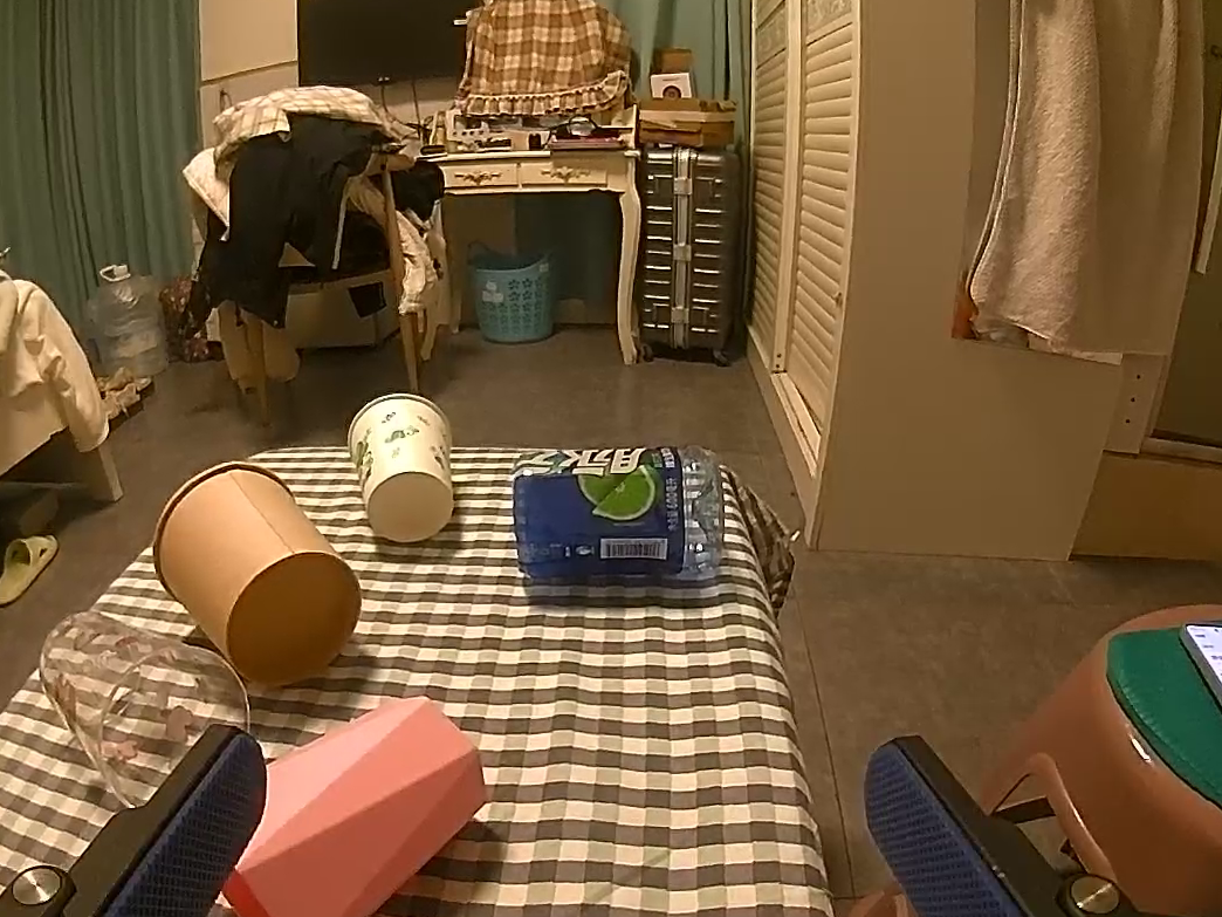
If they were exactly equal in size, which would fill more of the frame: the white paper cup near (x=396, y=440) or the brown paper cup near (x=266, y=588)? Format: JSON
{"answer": "the brown paper cup"}
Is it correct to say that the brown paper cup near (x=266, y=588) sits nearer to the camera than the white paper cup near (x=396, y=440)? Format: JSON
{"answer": "yes"}
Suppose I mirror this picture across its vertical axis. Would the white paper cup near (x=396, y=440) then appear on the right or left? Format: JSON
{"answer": "right"}
